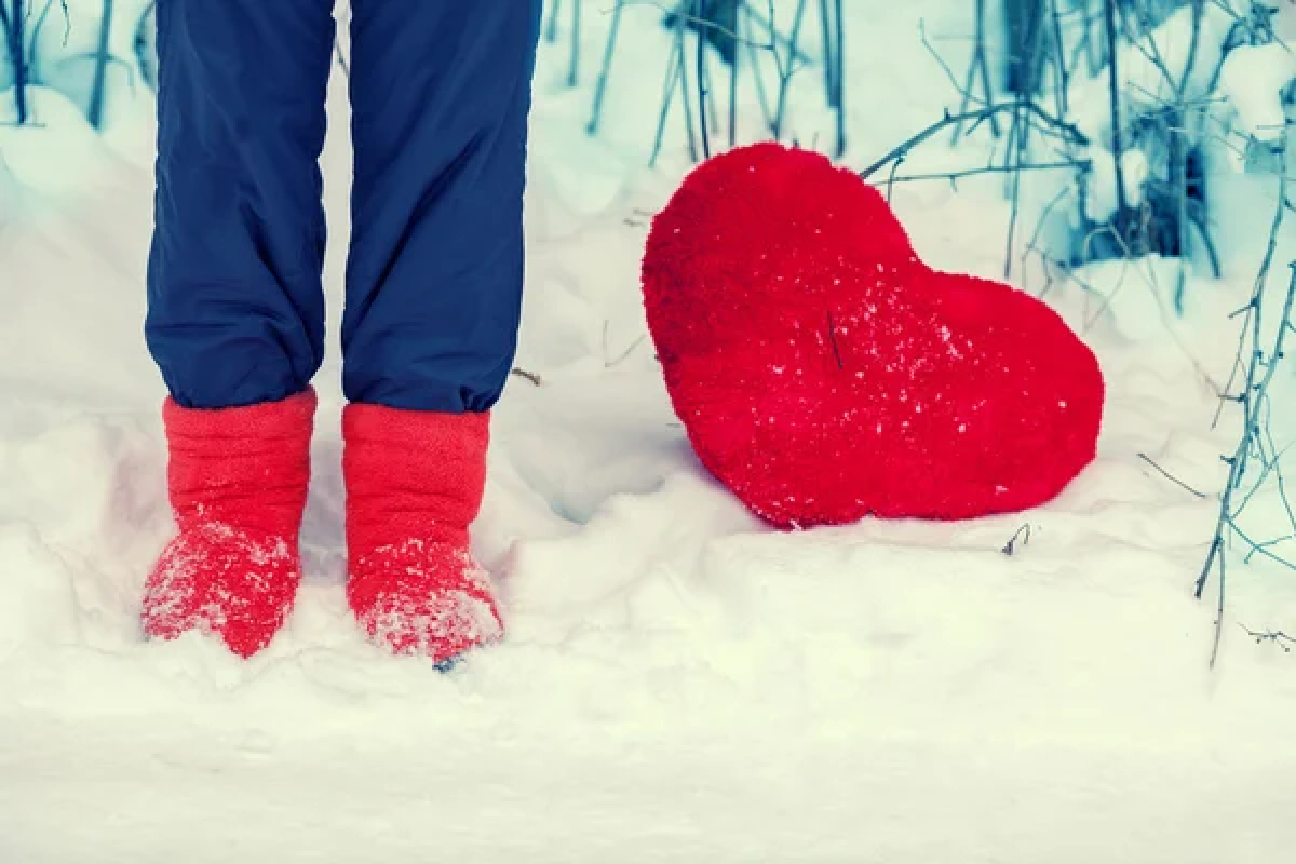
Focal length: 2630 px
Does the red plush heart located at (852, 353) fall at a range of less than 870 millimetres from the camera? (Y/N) N.
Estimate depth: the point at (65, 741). It's roughly 175.1 centimetres from the lens.
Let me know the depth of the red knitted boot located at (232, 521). Close to 197.4 centimetres.
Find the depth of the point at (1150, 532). Roughly 210.2 centimetres.
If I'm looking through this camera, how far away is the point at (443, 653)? It's 189.6 centimetres away.
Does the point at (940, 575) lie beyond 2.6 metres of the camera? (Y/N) N.
